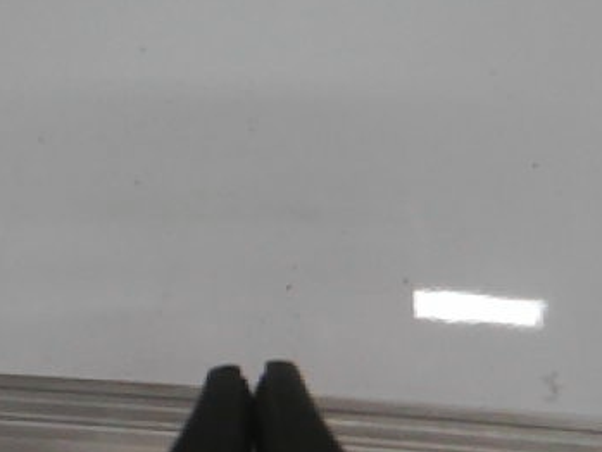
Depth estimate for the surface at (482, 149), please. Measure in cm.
16.8 centimeters
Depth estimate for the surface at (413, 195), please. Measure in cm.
16.9 centimeters
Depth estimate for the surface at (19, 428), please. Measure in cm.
16.9 centimeters
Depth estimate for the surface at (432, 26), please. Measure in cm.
16.8 centimeters
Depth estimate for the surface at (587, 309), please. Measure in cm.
16.7 centimeters
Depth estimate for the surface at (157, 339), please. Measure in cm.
17.1 centimeters
